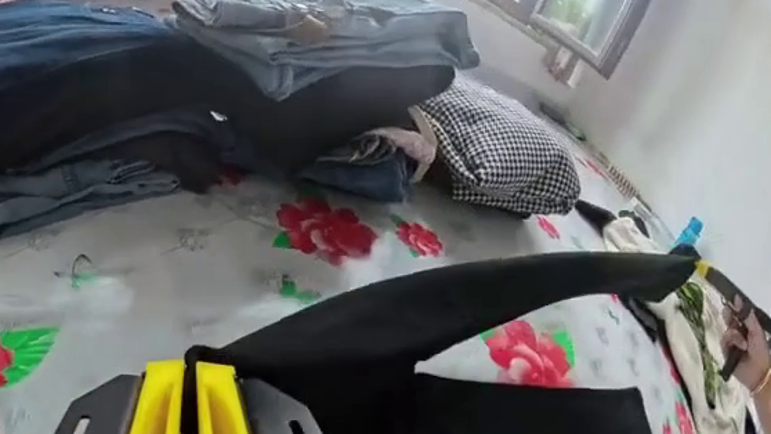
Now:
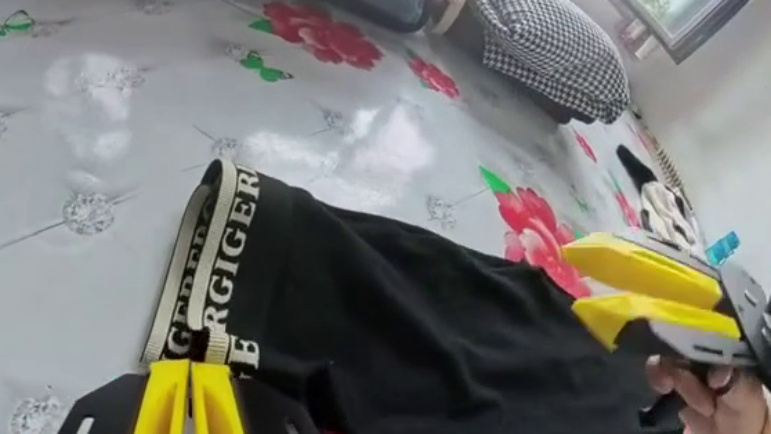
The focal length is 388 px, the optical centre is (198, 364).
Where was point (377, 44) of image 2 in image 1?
[370, 225]
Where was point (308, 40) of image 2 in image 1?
[320, 245]
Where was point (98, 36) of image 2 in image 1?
[162, 285]
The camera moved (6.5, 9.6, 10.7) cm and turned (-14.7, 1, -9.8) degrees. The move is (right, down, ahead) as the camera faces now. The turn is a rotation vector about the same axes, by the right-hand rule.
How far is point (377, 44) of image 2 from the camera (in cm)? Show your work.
Same point in image 1: (370, 225)
Lens distortion: too large to triangulate
Depth ≈ 33.3 cm
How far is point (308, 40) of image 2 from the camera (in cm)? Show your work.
Same point in image 1: (320, 245)
Lens distortion: too large to triangulate
Depth ≈ 30.7 cm
